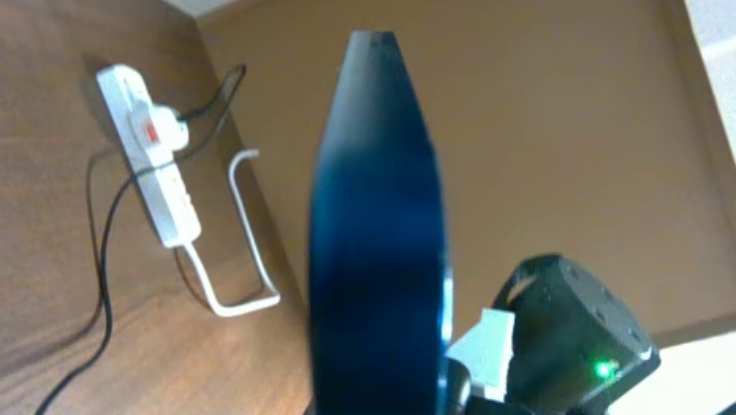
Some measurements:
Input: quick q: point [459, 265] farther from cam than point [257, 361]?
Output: Yes.
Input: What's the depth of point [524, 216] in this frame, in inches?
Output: Around 36.1 inches.
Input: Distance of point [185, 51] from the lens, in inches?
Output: Around 33.4 inches.
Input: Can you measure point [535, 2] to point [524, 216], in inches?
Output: Around 14.5 inches.
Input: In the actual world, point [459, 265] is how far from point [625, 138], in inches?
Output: Around 14.3 inches.
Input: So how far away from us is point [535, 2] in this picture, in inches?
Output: Around 34.9 inches.
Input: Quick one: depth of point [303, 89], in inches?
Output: Around 37.3 inches.
